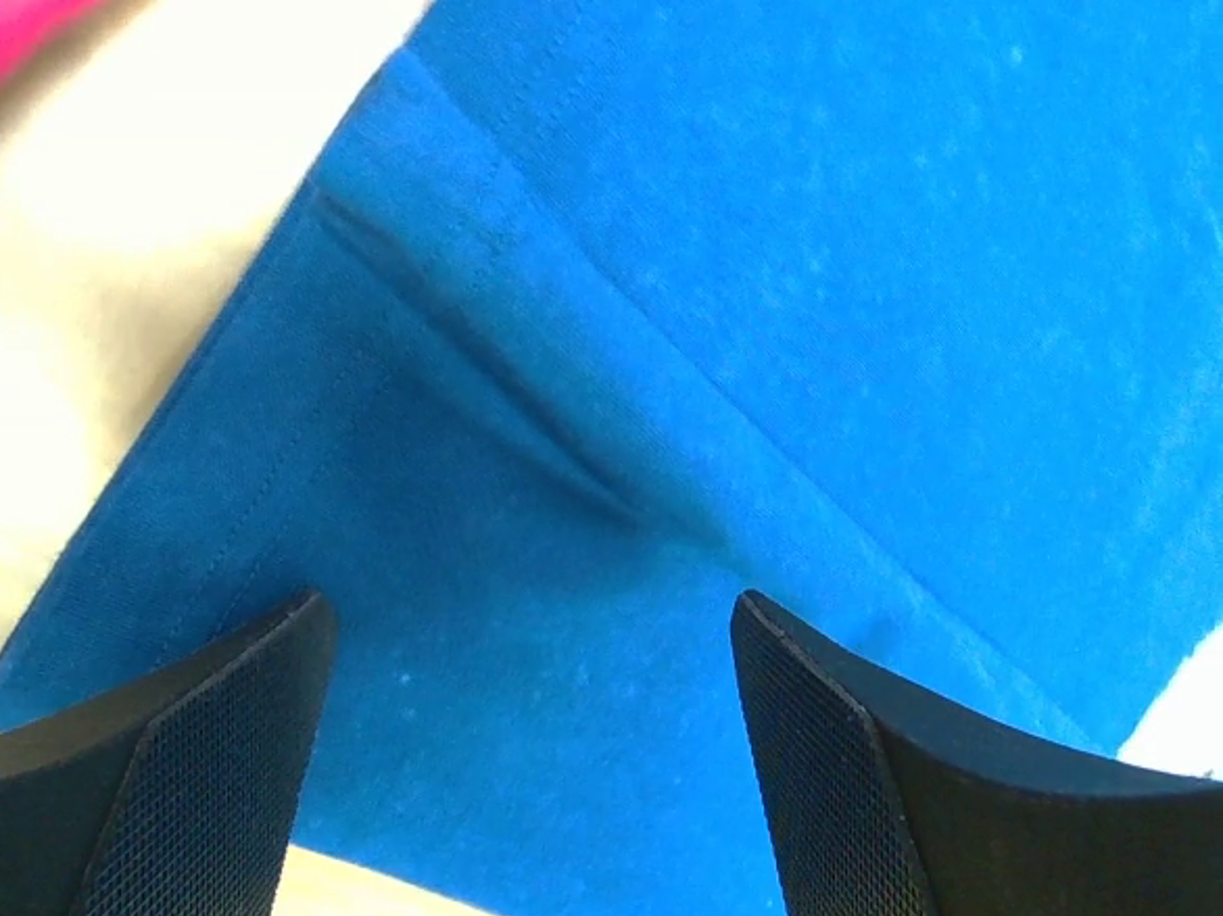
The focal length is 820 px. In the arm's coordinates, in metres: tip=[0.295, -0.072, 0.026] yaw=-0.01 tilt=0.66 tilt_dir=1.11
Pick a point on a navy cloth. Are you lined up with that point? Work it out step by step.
Navy cloth: pixel (650, 311)
Where the gripper would land if it went straight down: (505, 585)
Gap right in the image ≈ 0.029 m
Gap up in the image ≈ 0.052 m
Image right, in the arm's axes = (cos(yaw), sin(yaw)) = (cos(-0.01), sin(-0.01)) = (1.000, -0.010)
Image up, in the arm's axes = (-sin(yaw), cos(yaw)) = (0.010, 1.000)
Move = gap right × image right + gap up × image up = 0.029 × (1.000, -0.010) + 0.052 × (0.010, 1.000) = (0.030, 0.052) m
Goal = tip + move = (0.295, -0.072) + (0.030, 0.052) = (0.325, -0.020) m
Distance to move = √(0.030² + 0.052²) = 0.060 m
Lined up (within 0.02 m)? 0.060 ≥ 0.02, so no
